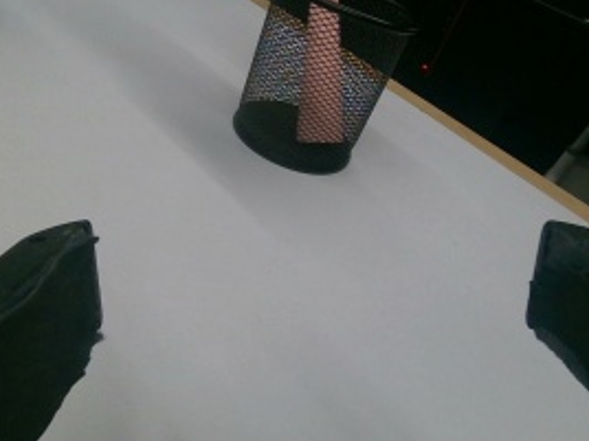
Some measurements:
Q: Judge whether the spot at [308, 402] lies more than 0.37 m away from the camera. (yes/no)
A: No.
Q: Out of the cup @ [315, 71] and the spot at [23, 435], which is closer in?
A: The spot at [23, 435].
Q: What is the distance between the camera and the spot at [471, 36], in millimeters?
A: ~1747 mm.
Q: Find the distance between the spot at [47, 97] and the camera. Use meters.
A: ~0.262 m.
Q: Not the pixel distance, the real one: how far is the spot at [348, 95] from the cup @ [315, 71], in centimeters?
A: ~2.5 cm.
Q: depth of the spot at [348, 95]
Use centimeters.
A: ~27.2 cm.
